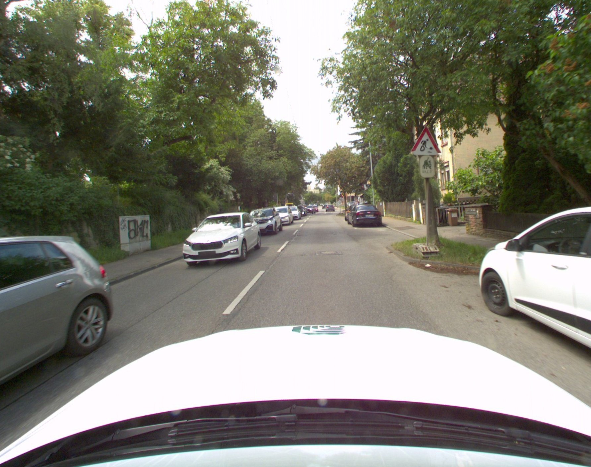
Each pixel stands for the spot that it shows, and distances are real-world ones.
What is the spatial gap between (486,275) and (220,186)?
31.8 metres

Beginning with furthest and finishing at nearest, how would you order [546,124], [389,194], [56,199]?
[389,194]
[56,199]
[546,124]

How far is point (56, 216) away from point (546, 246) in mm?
13309

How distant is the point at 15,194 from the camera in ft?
30.6

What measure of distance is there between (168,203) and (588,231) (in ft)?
59.1

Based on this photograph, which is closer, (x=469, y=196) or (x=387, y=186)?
(x=469, y=196)

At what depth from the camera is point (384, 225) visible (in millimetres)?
20476

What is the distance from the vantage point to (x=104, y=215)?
13.8m

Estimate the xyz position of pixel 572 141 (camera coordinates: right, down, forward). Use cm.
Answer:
(390, -126, 420)

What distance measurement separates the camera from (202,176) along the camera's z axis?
23411 millimetres

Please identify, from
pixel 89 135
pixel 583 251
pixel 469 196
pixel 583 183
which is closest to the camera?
pixel 583 251

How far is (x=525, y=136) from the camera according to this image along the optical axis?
6.15 meters

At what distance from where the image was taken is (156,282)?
25.6 feet

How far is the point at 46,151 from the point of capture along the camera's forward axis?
12924mm

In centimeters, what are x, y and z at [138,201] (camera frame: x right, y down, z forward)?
(-823, -175, 1757)

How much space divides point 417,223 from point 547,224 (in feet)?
55.3

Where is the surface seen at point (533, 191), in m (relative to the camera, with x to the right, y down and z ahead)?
(7.49, -1.30, 9.58)

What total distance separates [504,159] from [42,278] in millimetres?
12275

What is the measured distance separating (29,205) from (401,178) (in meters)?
24.9

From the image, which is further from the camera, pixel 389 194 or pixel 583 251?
pixel 389 194

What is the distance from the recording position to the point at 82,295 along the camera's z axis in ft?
12.7

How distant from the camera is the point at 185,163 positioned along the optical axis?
79.5ft
